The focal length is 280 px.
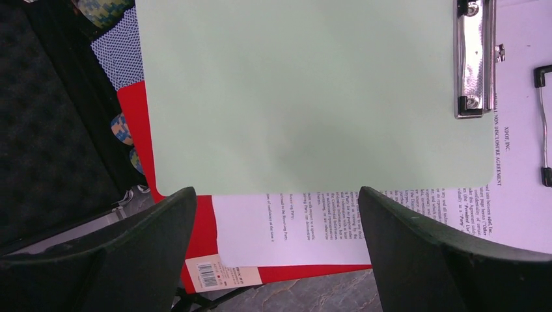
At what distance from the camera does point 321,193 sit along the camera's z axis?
26.2 cm

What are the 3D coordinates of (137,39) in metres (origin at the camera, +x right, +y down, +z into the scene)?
(-0.167, -0.136, 0.325)

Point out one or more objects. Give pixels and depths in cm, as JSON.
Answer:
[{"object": "green clipboard", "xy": [306, 97], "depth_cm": 25.2}, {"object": "red folder", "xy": [140, 130], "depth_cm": 28.8}, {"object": "printed sheet", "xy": [338, 227], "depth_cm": 26.2}]

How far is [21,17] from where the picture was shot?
349mm

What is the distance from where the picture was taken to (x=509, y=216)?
0.232 metres

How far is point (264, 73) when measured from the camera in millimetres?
255

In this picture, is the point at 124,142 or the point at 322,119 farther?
the point at 124,142

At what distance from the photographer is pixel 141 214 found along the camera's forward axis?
10.3 centimetres

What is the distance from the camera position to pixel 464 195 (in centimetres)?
23.9

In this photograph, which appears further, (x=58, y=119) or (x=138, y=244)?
(x=58, y=119)

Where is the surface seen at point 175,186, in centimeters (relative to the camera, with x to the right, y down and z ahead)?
(-10.6, 3.0, 28.4)

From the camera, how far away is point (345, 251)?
0.860 ft

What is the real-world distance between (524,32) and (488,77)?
0.133 feet

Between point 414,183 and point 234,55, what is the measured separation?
19.8 centimetres

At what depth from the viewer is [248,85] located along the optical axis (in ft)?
0.849

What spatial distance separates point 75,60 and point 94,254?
371 millimetres

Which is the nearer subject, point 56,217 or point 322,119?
point 322,119

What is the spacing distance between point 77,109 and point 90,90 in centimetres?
2.8
